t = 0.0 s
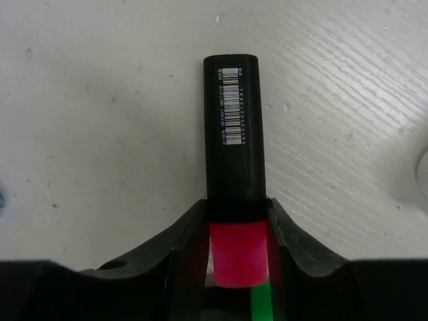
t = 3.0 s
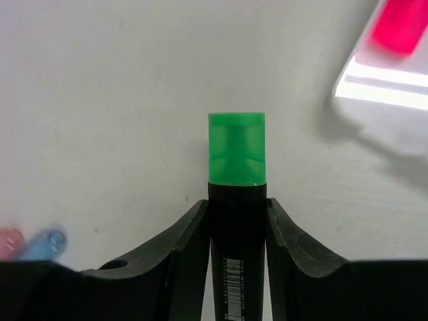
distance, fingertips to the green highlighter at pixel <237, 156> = 1.2 inches
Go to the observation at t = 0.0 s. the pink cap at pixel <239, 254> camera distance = 5.3 inches
